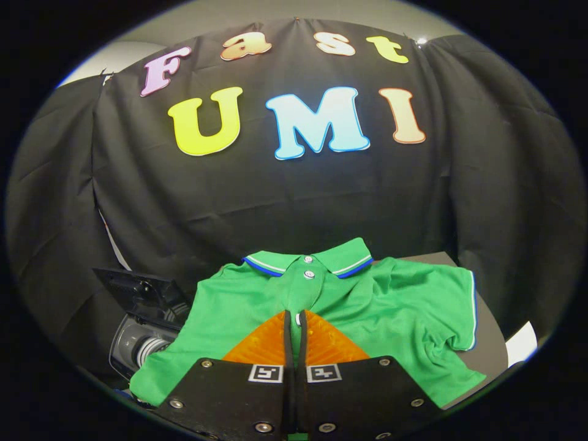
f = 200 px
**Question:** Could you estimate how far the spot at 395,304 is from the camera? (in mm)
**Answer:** It's about 185 mm away.

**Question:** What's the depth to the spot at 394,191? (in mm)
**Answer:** Roughly 721 mm from the viewpoint.

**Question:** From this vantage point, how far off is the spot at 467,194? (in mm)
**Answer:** Estimated at 556 mm.

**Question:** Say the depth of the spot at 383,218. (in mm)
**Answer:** I'd estimate 770 mm.

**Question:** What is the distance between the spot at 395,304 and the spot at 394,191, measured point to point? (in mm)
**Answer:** About 652 mm.

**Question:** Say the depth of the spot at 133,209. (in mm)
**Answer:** Around 687 mm.

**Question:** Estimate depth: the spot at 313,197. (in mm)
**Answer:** It's roughly 758 mm from the lens.

